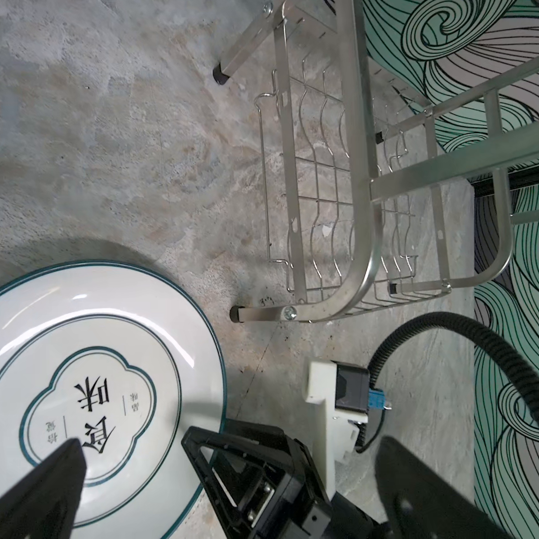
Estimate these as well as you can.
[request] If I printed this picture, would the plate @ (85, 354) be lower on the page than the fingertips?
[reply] No.
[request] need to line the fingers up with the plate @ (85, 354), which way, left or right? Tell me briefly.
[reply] Left, judging by the image.
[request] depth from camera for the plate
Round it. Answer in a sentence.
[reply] Its depth is about 0.22 m.
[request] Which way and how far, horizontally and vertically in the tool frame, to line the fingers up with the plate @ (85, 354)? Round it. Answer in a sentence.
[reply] It's 0.10 m to the left and 0.06 m down.
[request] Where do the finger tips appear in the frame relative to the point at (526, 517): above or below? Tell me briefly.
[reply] The finger tips appear above the point at (526, 517) in the frame.
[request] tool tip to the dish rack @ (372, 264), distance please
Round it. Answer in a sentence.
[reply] Distance is 0.13 m.
